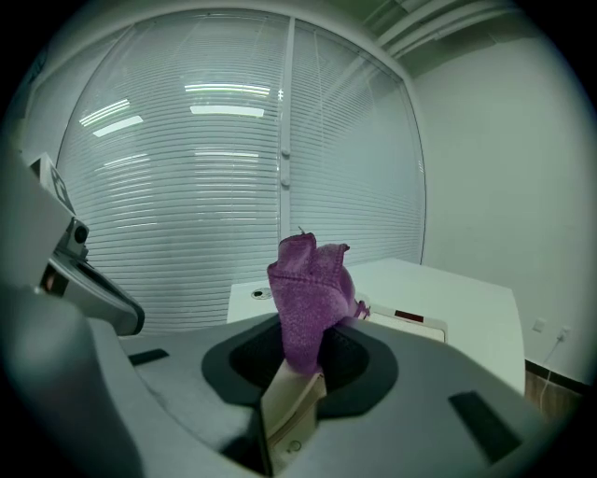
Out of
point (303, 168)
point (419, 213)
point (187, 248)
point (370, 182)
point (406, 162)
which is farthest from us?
point (419, 213)

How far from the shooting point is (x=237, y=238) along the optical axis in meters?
0.44

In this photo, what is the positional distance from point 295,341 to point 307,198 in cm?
49.4

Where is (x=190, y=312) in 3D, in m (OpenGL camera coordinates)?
(-0.382, -0.250, -0.396)

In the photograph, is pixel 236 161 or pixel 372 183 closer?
pixel 236 161

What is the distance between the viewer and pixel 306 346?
81 mm

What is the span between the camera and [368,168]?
0.62 metres

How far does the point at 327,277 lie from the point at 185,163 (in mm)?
537

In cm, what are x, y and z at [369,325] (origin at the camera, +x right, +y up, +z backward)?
(4.3, -5.1, -7.3)

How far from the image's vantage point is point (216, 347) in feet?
0.17

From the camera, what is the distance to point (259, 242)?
1.543 ft

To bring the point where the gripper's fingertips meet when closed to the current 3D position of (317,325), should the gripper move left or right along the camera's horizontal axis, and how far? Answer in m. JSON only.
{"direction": "right", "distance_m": 0.018}

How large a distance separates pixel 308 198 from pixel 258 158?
0.747 feet

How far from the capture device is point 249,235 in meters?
0.46

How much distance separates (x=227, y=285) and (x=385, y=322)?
0.46 m

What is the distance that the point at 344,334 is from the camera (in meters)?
0.07

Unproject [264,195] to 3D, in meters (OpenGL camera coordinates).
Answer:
(-0.117, 0.154, -0.458)

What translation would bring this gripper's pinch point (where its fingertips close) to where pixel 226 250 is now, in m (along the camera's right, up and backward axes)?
(-0.230, 0.022, -0.324)

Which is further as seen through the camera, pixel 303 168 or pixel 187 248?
pixel 303 168

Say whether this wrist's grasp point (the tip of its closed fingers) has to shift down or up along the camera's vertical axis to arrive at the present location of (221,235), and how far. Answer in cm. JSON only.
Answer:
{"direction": "up", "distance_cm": 7.1}

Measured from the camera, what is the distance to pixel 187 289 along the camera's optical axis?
1.282 feet

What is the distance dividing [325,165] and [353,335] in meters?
0.59

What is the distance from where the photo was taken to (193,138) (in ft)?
1.12

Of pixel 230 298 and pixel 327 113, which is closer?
pixel 230 298

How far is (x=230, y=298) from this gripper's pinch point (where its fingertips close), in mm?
310

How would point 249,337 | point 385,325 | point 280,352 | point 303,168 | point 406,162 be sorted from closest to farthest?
point 249,337 < point 280,352 < point 385,325 < point 303,168 < point 406,162

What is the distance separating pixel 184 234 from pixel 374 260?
0.83m
